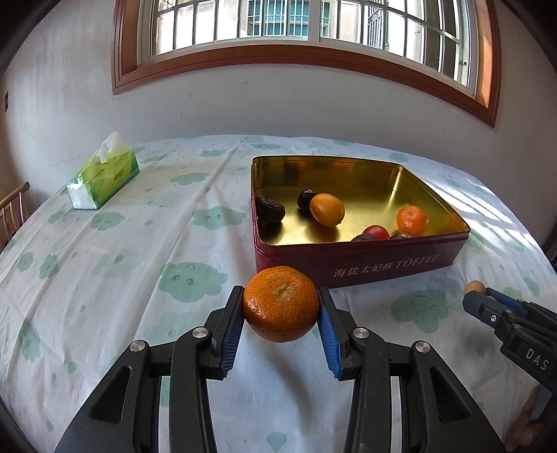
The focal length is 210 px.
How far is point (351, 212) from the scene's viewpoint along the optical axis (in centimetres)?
26.6

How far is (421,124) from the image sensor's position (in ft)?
1.764

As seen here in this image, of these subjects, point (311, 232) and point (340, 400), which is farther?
point (311, 232)

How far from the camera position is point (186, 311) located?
151mm

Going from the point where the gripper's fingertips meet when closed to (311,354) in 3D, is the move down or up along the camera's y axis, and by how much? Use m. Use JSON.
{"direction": "down", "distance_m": 0.047}

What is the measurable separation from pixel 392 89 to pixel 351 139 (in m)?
0.236

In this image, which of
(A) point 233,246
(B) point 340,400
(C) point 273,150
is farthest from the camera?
(C) point 273,150

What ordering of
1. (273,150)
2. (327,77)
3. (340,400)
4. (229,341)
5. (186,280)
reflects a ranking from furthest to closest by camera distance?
(327,77)
(273,150)
(186,280)
(340,400)
(229,341)

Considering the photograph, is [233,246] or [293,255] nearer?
[293,255]

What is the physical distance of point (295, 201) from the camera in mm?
277

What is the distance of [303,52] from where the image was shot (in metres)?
0.450

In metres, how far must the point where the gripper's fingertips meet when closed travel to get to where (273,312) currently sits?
0.036

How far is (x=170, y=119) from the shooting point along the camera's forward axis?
60.6 centimetres

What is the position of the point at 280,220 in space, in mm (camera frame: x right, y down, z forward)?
(0, -17, 226)

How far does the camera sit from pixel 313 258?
0.147 metres

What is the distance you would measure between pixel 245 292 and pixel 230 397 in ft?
0.241

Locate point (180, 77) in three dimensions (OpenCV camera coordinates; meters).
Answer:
(-0.334, -0.530, 0.510)

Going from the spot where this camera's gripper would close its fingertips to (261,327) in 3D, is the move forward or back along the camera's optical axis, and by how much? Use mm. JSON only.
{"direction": "back", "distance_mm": 34}

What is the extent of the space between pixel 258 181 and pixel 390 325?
0.236 m

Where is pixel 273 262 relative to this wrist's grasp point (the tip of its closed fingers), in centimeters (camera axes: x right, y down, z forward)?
(-0.4, -1.7, 1.6)

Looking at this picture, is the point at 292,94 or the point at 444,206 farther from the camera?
the point at 292,94

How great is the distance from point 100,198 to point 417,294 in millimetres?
450

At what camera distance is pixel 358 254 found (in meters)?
0.151

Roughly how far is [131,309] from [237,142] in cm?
43.9

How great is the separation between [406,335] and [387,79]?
69.4cm

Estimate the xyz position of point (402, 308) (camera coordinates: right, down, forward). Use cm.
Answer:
(10.6, 6.3, 15.6)

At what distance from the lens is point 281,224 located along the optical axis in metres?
0.239
